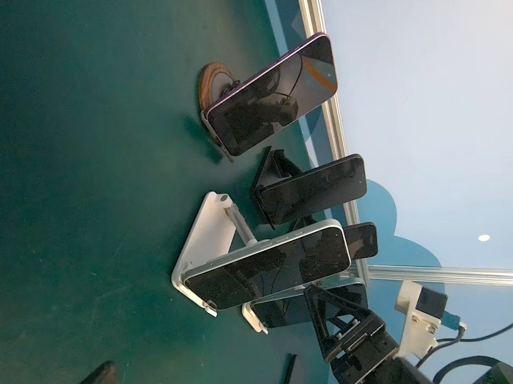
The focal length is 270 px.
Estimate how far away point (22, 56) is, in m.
0.154
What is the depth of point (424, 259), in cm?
82.7
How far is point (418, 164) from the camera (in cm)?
60.8
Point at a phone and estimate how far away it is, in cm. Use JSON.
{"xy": [295, 84], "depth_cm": 27.6}
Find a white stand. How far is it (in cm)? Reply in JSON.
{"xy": [221, 220], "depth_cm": 30.4}
